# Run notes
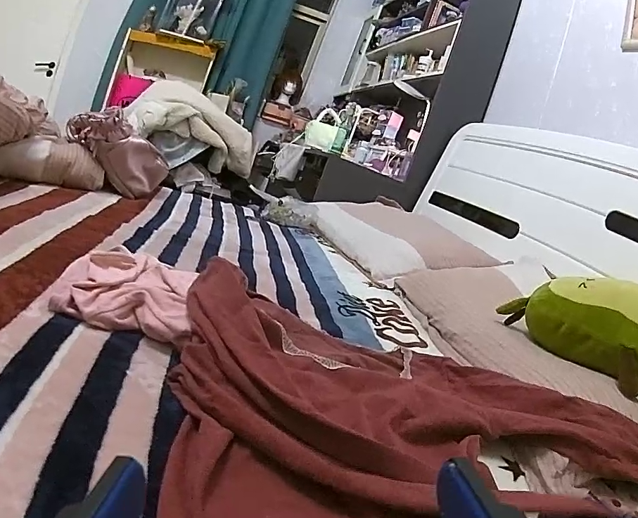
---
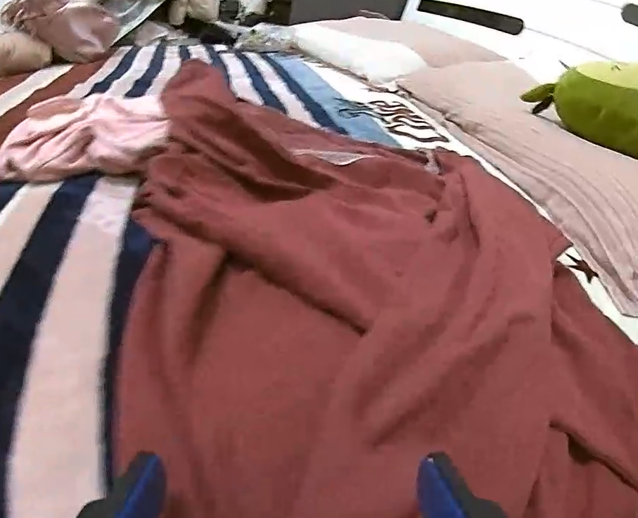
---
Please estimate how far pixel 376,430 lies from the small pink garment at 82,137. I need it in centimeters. roughly 33.1 cm
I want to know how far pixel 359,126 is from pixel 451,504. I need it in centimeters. It's about 55.7 cm.
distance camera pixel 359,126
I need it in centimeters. I'd say 58.3 cm.
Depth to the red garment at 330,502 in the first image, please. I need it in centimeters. About 26.9 cm from the camera.
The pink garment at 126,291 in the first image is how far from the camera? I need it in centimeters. 43.8 cm from the camera.
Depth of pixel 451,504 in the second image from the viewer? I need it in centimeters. Close to 8.2 cm.
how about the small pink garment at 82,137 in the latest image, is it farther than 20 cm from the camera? Yep.
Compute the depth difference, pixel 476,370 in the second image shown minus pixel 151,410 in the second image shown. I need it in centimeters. Estimated 4.5 cm.
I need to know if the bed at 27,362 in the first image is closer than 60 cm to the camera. Yep.
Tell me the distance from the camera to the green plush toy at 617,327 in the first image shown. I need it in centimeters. Approximately 54.4 cm.
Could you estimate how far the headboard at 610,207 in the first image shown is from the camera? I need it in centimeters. I'd estimate 90.5 cm.
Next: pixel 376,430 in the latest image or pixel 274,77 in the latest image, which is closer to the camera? Going with pixel 376,430 in the latest image.
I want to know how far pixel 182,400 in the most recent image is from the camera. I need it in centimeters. It's about 14.9 cm away.
